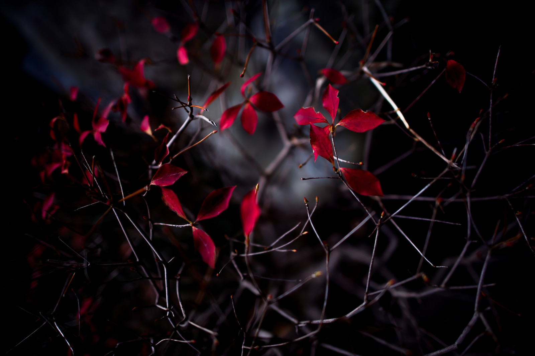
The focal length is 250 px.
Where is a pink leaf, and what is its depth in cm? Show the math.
Position in the image: (360, 121)
Edge pixels: (336, 124), (384, 120)
Size in pixels = sqrt((384 - 336)**2 + (124 - 120)**2) = 48 px
Real size ~ 3.4 cm
Distance = focal length * real size / size in pixels = 250 * 3.4 / 48 = 17.7 cm
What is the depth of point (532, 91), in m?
0.231
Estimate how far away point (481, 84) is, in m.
0.248
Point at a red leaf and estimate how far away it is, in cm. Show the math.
Position in the image: (249, 212)
Edge pixels: (247, 236), (251, 190)
Size in pixels = sqrt((251 - 247)**2 + (236 - 190)**2) = 46 px
Real size ~ 2.8 cm
Distance = focal length * real size / size in pixels = 250 * 2.8 / 46 = 15.2 cm
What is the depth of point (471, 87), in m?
0.252
